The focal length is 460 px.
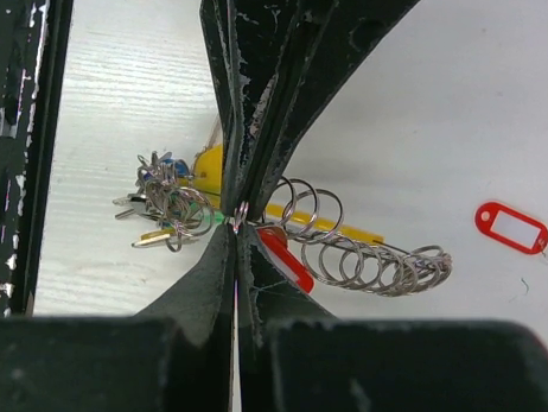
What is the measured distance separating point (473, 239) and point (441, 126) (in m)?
0.07

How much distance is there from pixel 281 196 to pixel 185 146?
2.63 inches

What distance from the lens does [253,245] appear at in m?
0.12

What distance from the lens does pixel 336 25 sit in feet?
0.35

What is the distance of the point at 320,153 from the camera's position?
291mm

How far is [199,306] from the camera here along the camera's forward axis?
83mm

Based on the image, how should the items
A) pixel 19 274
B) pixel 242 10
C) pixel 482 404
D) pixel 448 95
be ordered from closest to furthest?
pixel 482 404 < pixel 242 10 < pixel 19 274 < pixel 448 95

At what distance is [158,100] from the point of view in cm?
28.1

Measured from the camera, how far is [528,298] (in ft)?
1.00

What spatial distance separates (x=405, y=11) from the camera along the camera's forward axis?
4.00 inches

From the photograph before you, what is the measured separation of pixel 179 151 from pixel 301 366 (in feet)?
0.85

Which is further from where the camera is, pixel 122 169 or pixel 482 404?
pixel 122 169

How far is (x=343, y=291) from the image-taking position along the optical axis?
0.960 ft

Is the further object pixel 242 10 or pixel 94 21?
pixel 94 21

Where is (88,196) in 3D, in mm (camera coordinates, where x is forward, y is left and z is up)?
(276, 114, 6)

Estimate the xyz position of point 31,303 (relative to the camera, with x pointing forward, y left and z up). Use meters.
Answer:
(0.274, 0.148, -0.059)

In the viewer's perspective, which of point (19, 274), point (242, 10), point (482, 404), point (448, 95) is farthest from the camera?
point (448, 95)

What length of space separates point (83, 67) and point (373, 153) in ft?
0.62

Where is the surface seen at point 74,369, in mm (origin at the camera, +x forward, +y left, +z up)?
(32, 14, -11)

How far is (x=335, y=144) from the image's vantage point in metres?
0.29

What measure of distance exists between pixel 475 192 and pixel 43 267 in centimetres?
27.3

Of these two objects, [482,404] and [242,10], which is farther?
[242,10]

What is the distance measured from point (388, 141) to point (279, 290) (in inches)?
8.77
